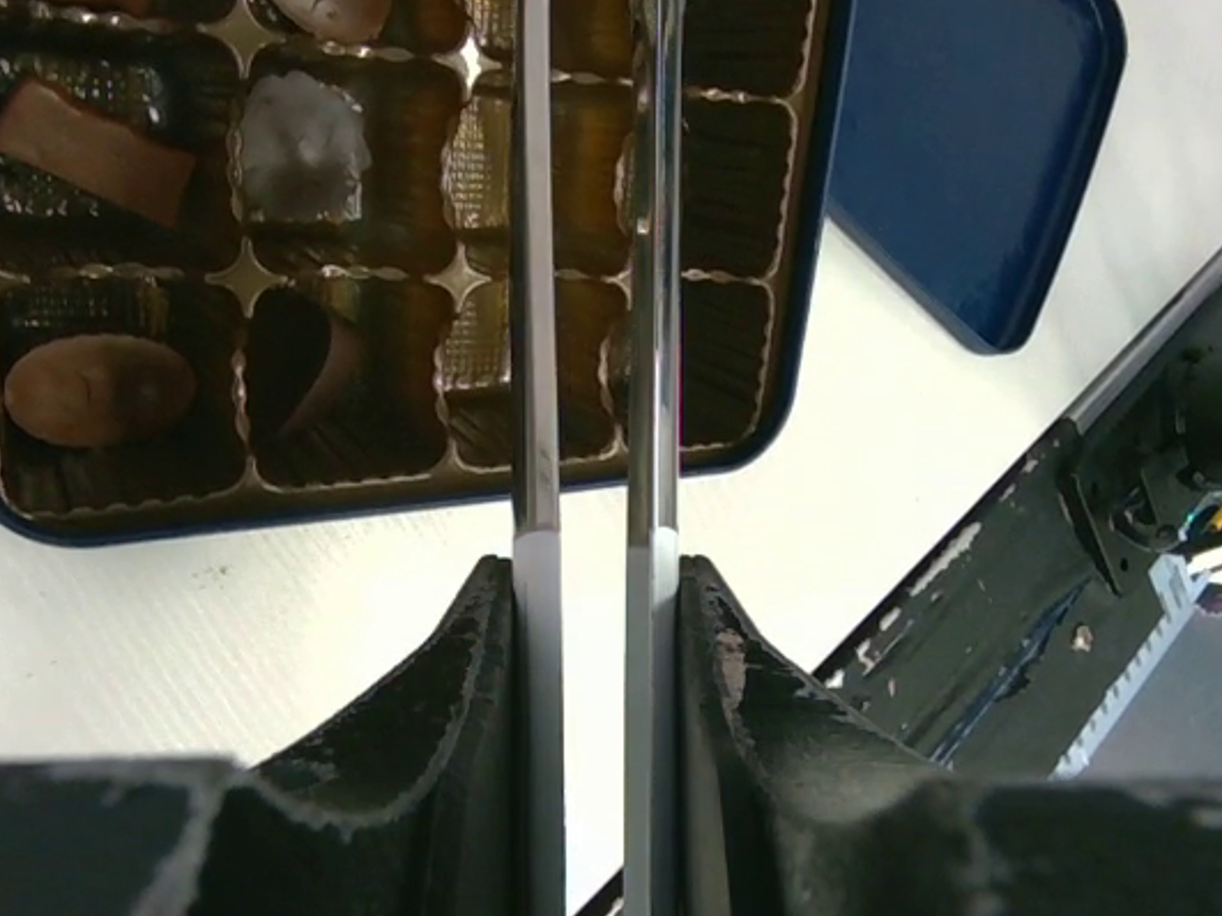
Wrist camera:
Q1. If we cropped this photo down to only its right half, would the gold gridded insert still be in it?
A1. no

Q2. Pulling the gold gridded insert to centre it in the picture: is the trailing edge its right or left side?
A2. left

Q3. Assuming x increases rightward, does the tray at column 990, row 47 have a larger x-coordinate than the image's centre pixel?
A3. yes

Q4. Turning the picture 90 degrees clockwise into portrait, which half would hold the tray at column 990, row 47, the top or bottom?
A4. bottom

